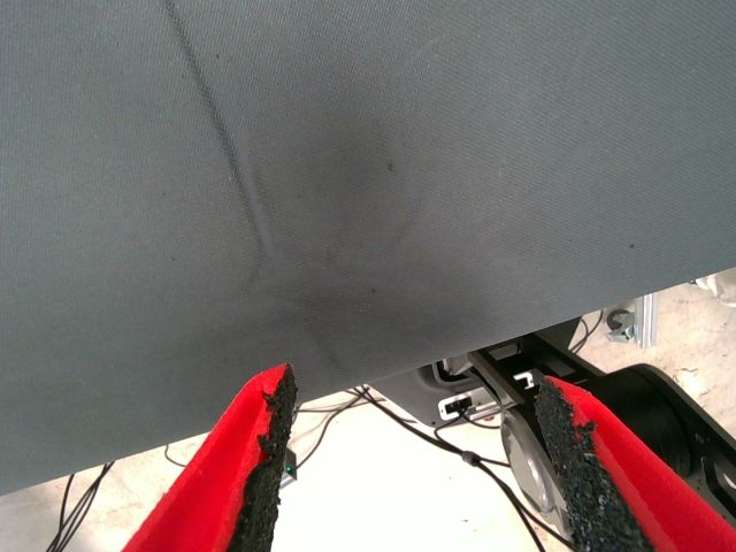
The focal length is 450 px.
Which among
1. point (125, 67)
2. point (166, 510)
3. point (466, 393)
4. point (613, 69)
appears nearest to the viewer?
point (166, 510)

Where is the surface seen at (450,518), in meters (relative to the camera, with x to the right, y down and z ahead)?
(0.272, 0.868, 1.622)

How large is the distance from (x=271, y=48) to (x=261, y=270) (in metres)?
0.071

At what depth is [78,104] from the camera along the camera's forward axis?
12.7 cm

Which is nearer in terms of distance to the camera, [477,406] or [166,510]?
[166,510]

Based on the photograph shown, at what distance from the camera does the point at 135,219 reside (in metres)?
0.144

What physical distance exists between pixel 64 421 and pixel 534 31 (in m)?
0.218

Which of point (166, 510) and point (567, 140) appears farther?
point (567, 140)

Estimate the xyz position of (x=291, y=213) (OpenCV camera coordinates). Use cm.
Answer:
(-2.9, -2.3, 15.2)

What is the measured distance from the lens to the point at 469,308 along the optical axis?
0.597ft

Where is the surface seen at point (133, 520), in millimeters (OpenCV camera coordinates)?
(-740, 735, 1354)

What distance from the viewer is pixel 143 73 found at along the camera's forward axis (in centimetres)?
12.6

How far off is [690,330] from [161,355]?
5.424 ft

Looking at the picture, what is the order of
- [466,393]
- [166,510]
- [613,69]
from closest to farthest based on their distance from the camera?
[166,510]
[613,69]
[466,393]

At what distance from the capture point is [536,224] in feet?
0.562

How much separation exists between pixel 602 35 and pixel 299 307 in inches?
5.47

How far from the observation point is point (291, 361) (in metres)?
0.177

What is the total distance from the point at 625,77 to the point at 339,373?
151mm

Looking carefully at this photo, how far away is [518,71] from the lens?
0.145 meters

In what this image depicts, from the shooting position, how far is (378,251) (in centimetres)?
16.4

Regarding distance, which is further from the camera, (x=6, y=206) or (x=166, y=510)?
(x=6, y=206)

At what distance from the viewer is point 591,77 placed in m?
0.151

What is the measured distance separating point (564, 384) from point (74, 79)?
149 mm
